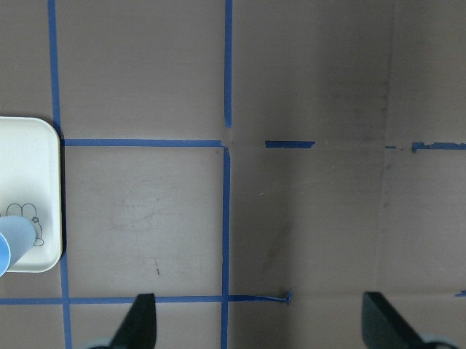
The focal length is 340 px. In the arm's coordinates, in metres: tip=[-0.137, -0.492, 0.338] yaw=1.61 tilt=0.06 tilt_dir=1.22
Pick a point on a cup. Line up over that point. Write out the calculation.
Cup: pixel (17, 229)
Spot straight below the gripper: (230, 185)
Error right in the image ≈ -0.283 m
Error up in the image ≈ -0.047 m
Image right, in the arm's axes = (cos(yaw), sin(yaw)) = (cos(1.61), sin(1.61)) = (-0.039, 0.999)
Image up, in the arm's axes = (-sin(yaw), cos(yaw)) = (-0.999, -0.039)
Move = error right * image right + error up * image up = -0.283 * (-0.039, 0.999) + (-0.047) * (-0.999, -0.039) = (0.058, -0.281) m
Goal = tip + move = (-0.137, -0.492) + (0.058, -0.281) = (-0.079, -0.773) m
Distance to move = sqrt(0.058^2 + (-0.281)^2) = 0.287 m
Already lined up (within 0.02 m)? 0.287 >= 0.02, so no
